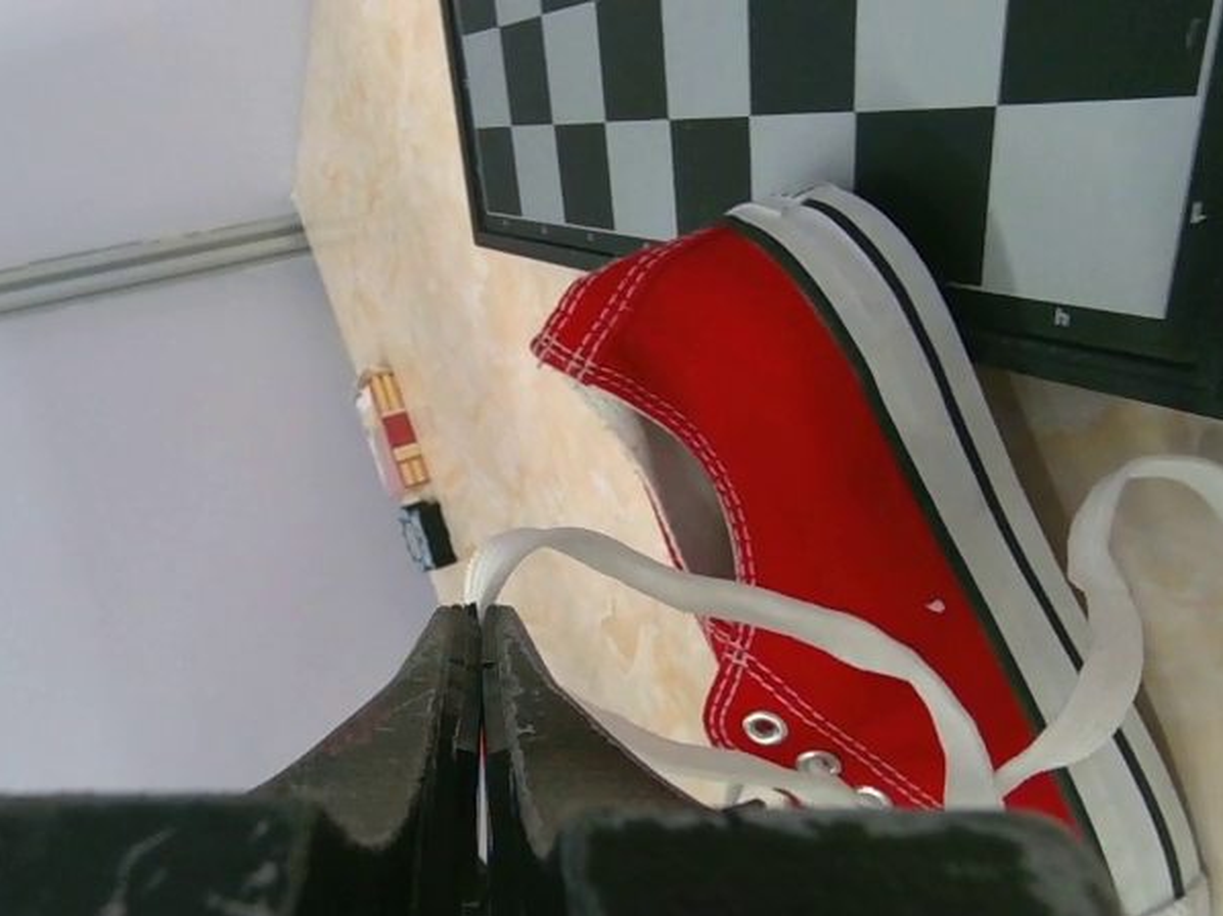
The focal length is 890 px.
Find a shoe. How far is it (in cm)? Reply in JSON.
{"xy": [927, 685], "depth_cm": 18.2}
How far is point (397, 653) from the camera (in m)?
0.79
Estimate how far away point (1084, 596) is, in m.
0.19
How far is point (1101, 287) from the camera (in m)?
0.16
